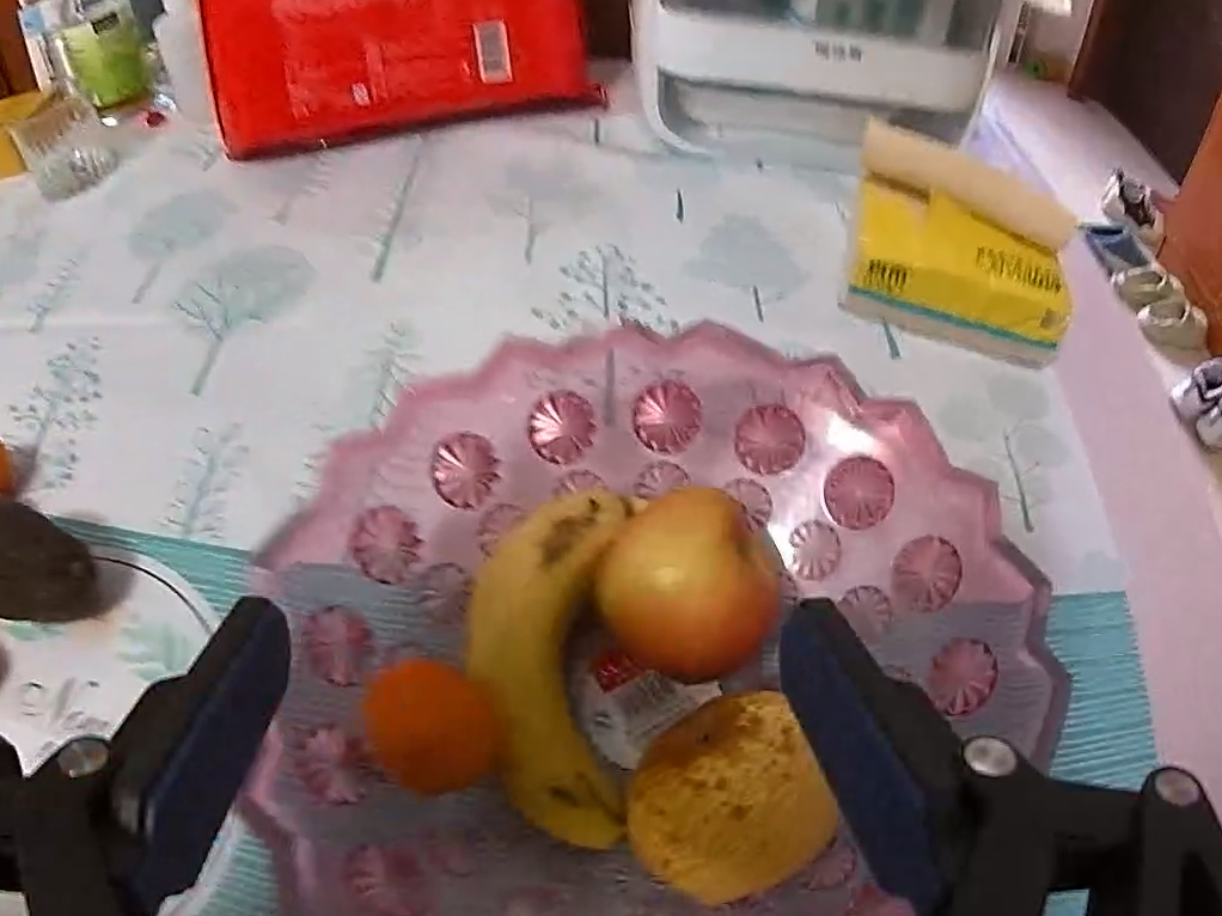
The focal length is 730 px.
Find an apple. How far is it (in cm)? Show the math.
Pixel: (688, 584)
Edge pixels: (614, 640), (763, 535)
Size in the image = √((763 − 614)² + (640 − 535)²) = 182 px
Real size ≈ 6.2 cm
Depth = focal length × real size ÷ size in the image = 730 × 6.2 ÷ 182 = 24.9 cm
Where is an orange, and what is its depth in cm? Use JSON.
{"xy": [431, 724], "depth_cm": 20.3}
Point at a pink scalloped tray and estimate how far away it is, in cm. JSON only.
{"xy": [927, 470], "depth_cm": 25.2}
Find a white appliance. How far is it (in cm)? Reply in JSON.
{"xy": [831, 63], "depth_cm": 40.4}
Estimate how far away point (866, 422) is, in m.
0.27
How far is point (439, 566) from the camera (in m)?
0.27
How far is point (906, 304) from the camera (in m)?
0.37
